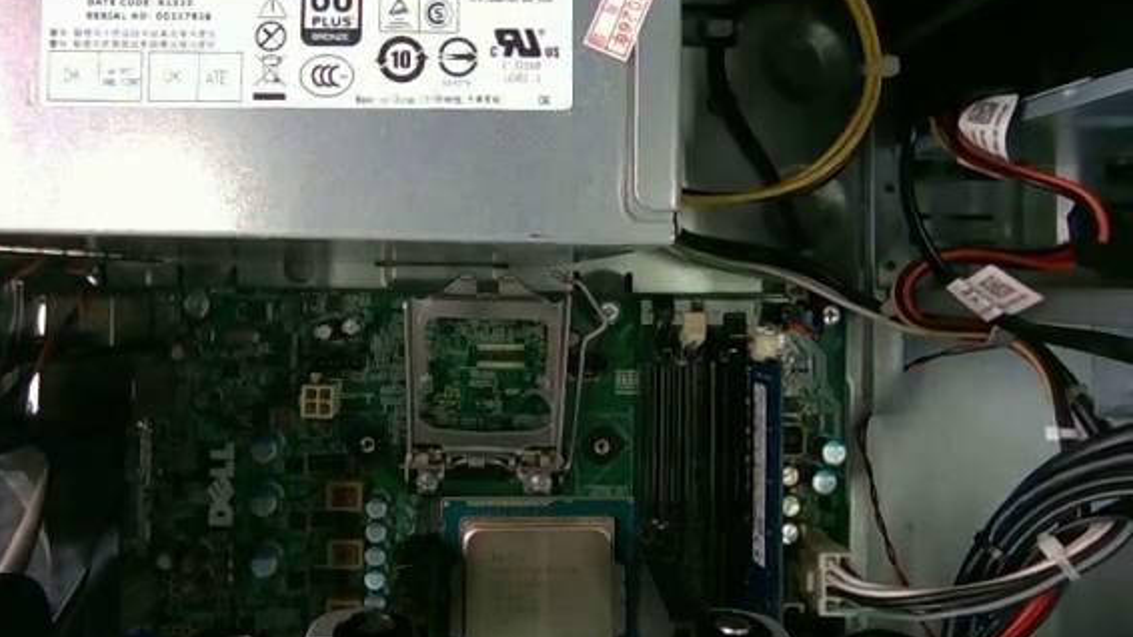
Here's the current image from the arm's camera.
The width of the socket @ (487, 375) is 5cm.
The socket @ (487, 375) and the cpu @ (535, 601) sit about 11cm from each other.
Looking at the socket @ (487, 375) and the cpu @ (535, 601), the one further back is the socket.
